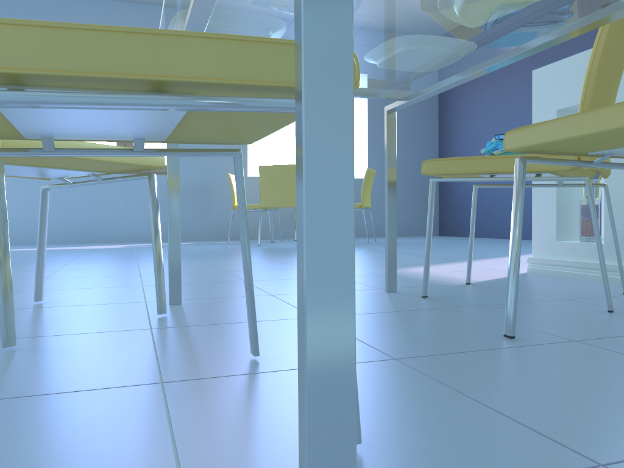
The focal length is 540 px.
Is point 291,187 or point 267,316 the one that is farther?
point 291,187

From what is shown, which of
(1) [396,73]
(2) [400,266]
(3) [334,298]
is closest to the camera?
(3) [334,298]

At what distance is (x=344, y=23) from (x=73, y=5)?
609 centimetres

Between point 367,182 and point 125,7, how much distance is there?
124 inches

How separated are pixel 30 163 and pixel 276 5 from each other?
578 millimetres

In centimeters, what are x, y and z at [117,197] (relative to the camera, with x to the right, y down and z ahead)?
(-202, -38, 563)

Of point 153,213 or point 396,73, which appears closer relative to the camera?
point 153,213

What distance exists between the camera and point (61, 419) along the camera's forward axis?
0.60m

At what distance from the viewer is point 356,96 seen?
147cm

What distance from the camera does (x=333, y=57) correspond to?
312 mm

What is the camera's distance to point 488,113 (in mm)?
5878

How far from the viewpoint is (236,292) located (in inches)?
65.0

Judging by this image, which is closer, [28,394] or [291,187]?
[28,394]

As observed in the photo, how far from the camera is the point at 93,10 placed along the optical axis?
5516mm

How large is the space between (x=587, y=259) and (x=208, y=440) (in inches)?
68.2

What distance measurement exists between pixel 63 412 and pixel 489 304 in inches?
41.0

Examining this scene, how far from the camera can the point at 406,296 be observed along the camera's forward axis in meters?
1.53

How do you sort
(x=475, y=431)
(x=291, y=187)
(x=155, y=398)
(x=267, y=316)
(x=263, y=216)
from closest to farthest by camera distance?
(x=475, y=431) < (x=155, y=398) < (x=267, y=316) < (x=291, y=187) < (x=263, y=216)

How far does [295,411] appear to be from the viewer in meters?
0.62

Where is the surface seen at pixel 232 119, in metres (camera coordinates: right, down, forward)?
(-0.09, -0.13, 0.63)

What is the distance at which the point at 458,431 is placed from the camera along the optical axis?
553 mm

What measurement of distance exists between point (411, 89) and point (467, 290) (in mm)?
623

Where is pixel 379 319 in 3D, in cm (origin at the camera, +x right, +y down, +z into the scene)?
(15, 19, 118)
